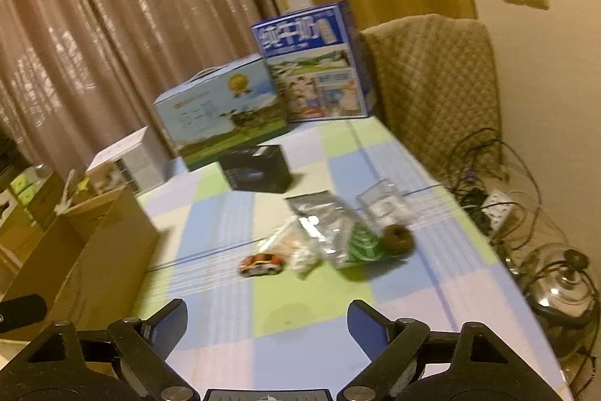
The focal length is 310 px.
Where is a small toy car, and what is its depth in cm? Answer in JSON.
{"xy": [260, 264], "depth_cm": 41.6}
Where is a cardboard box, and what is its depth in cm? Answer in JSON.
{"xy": [315, 55], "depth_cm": 60.4}
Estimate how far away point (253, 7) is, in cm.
119.1
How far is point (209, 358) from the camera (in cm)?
34.6
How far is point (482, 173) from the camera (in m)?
0.812
